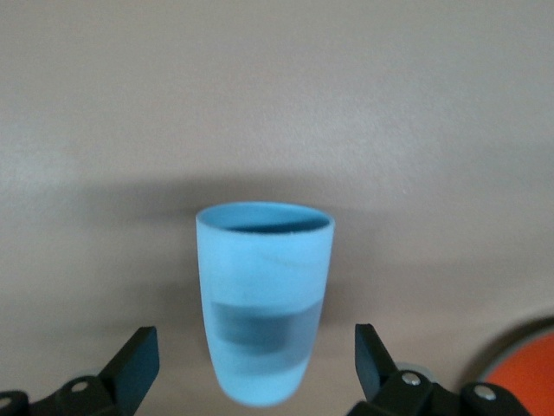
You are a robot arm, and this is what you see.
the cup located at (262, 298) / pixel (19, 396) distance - 10 cm.
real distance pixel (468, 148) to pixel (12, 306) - 33 cm.
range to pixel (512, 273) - 23 cm.
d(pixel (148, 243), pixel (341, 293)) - 14 cm.
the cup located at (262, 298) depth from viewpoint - 17 cm.
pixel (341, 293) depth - 23 cm.
